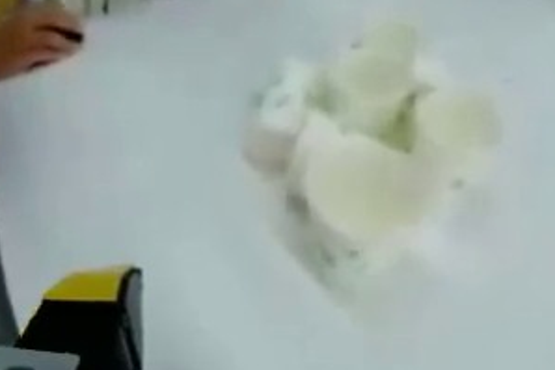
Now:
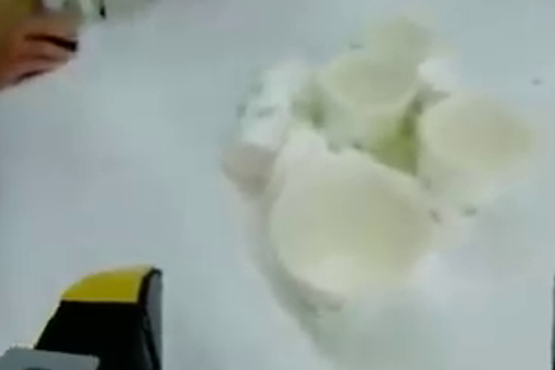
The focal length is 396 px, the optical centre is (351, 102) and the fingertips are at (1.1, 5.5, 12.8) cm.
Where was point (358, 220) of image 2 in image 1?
[372, 189]
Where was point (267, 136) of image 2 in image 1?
[286, 122]
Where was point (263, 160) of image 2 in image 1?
[284, 144]
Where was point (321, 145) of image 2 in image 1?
[334, 130]
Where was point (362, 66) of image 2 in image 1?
[365, 63]
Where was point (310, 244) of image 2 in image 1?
[329, 216]
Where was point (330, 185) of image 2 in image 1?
[347, 163]
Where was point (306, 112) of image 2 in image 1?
[316, 102]
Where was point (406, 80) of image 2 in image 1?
[402, 76]
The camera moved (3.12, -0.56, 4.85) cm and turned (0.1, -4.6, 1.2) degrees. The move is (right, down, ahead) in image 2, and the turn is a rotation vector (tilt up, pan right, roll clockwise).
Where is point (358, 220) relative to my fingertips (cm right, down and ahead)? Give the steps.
Match in image 1: (372, 189)
Lens distortion: small
With the camera's turn undone = (372, 189) rotated by (-0.1, 4.6, -1.2) degrees = (406, 190)
Shift in x = 406 - 358 = 48 px
Pixels from centre = 406 - 351 = 55 px
Depth = (focal length × move right - pixels from centre × move ahead) / shift = (396 × 3.12 - 55 × 4.85) / 48 = (1235.52 - 266.75) / 48 = 968.77 / 48 = 20.2 cm
Right of the camera ≈ 0.4 cm
Down from the camera ≈ 6.2 cm
Offset = (right, down, depth) - fingertips = (0.4, 6.2, 20.2) - (1.1, 5.5, 12.8) = (-0.7, 0.7, 7.4) cm
Is that point where the fingertips would close? no
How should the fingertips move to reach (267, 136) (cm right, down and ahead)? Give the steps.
Match in image 1: (286, 122)
Lens distortion: small
With the camera's turn undone = (286, 122) rotated by (-0.1, 4.6, -1.2) degrees = (319, 124)
Shift in x = 319 - 267 = 52 px
Pixels from centre = 319 - 351 = -32 px
Depth = (focal length × move right - pixels from centre × move ahead) / shift = (396 × 3.12 - (-32) × 4.85) / 52 = (1235.52 - (-155.2)) / 52 = 1390.72 / 52 = 26.7 cm
Right of the camera = (x - centre x) × depth / focal length = (267 - 351) × 26.7 / 396 = -5.7 cm
Down from the camera = (y - centre y) × depth / focal length = (136 - 102) × 26.7 / 396 = 2.3 cm
Offset = (right, down, depth) - fingertips = (-5.7, 2.3, 26.7) - (1.1, 5.5, 12.8) = (-6.8, -3.2, 13.9) cm
Is that point where the fingertips would close? no
